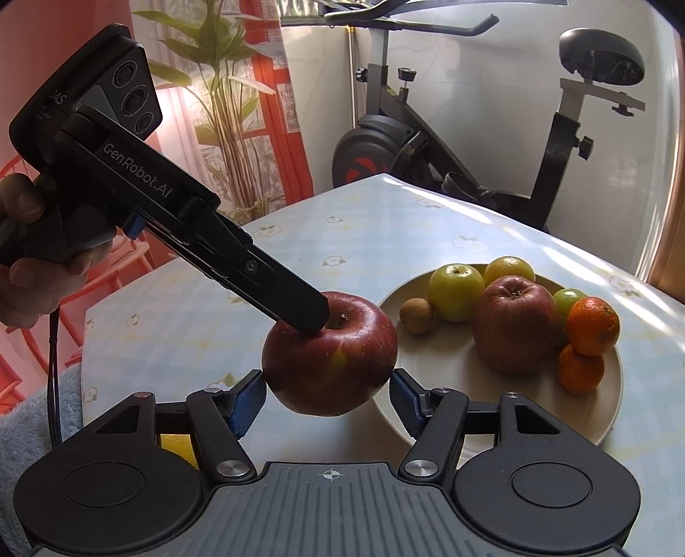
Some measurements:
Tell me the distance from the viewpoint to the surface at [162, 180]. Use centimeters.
9.0

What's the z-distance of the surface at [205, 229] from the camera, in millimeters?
101

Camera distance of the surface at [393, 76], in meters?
0.830

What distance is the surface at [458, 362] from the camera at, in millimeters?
219

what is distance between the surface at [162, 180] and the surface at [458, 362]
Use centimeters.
21.6

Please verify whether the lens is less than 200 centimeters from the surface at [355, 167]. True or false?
true

